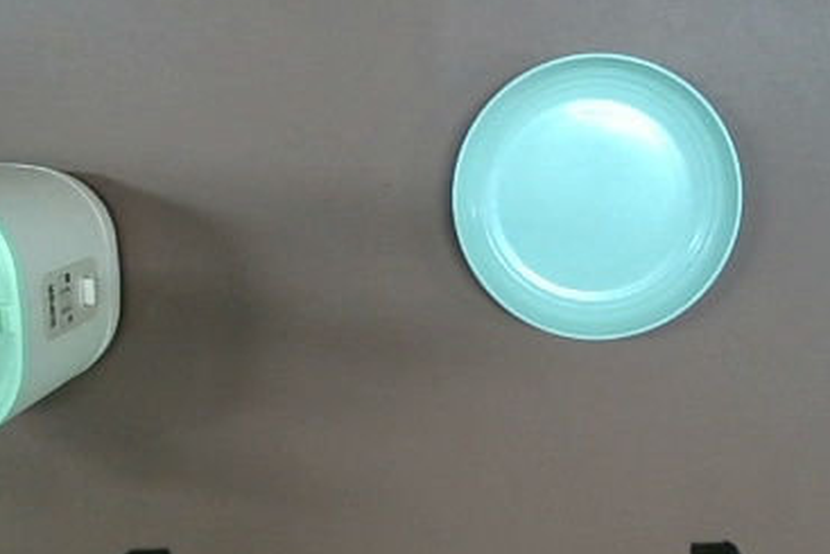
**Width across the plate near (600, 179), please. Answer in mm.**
I'd say 197 millimetres.

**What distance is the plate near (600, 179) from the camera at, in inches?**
That's 24 inches.

